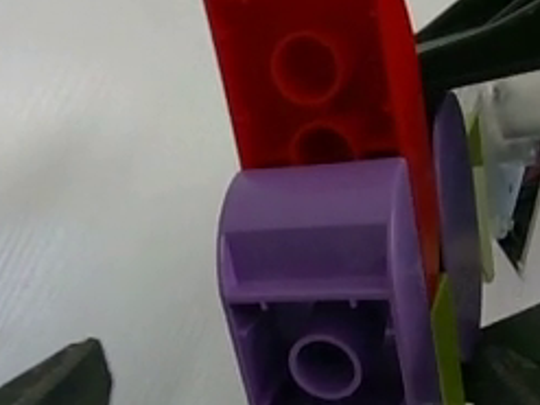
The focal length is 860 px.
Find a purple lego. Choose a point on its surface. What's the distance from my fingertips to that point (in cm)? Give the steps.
Where the fingertips would meet: pixel (286, 364), depth ≈ 14.9 cm
Purple lego: pixel (324, 298), depth ≈ 14.3 cm
Forward = object depth - fingertip depth = 14.3 - 14.9 = -0.6 cm
Right of the fingertips ≈ 0.7 cm
Down from the fingertips ≈ -1.2 cm
Straight-line distance = √(forward² + right² + down²) = √((-0.6)² + 0.7² + (-1.2)²) = 1.5 cm
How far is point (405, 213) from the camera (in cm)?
14.4
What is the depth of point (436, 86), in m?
0.171
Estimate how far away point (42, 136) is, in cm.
31.1
